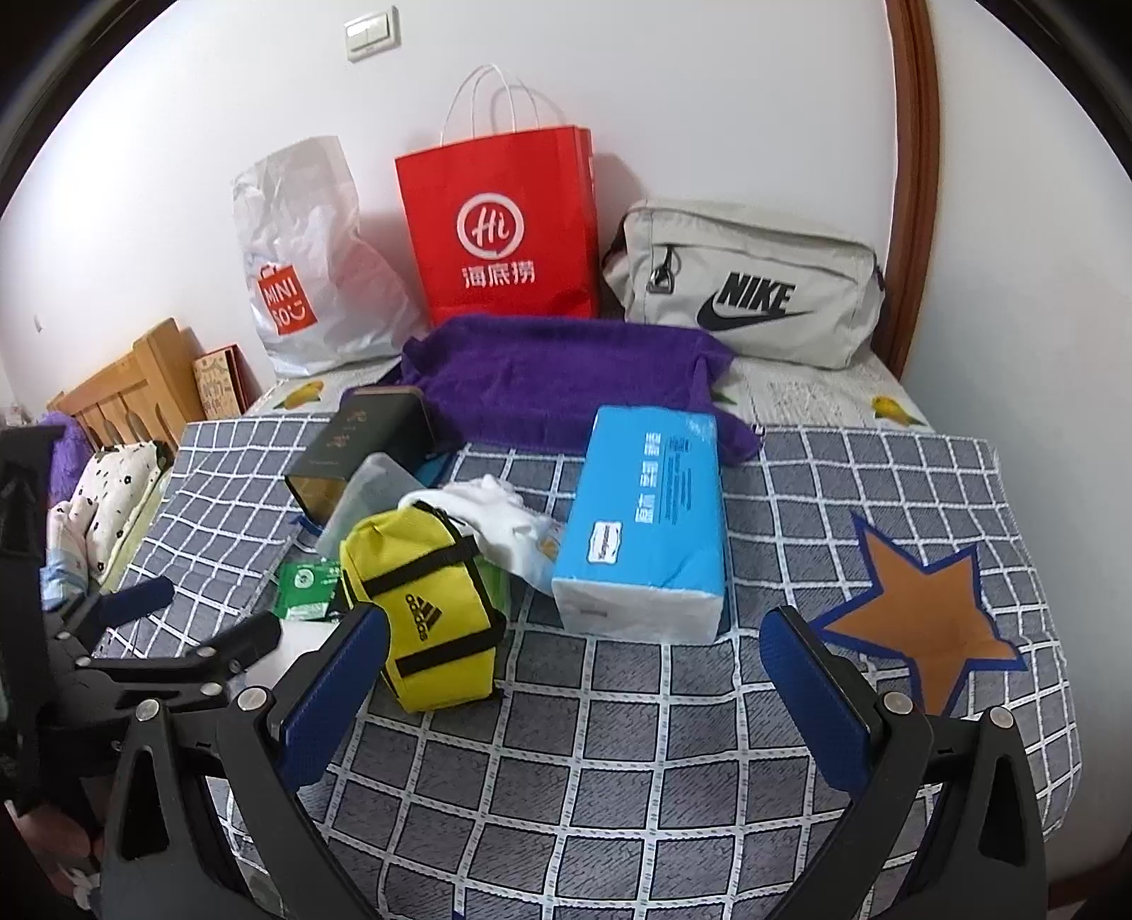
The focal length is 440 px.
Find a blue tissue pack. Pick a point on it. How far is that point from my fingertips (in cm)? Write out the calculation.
Where the fingertips would meet: at (578, 601), depth ≈ 12.9 cm
Blue tissue pack: at (638, 570), depth ≈ 21.0 cm
Forward = object depth - fingertip depth = 21.0 - 12.9 = 8.1 cm
Right of the fingertips ≈ 3.0 cm
Down from the fingertips ≈ 0.7 cm
Distance = √(forward² + right² + down²) = √(8.1² + 3.0² + 0.7²) = 8.7 cm
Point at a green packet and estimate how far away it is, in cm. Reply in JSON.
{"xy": [308, 586], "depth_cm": 26.7}
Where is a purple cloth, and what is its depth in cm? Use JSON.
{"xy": [516, 381], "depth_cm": 45.5}
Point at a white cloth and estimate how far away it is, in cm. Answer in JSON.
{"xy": [516, 538], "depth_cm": 23.6}
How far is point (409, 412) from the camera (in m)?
0.340
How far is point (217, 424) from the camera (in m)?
0.429
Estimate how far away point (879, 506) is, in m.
0.292
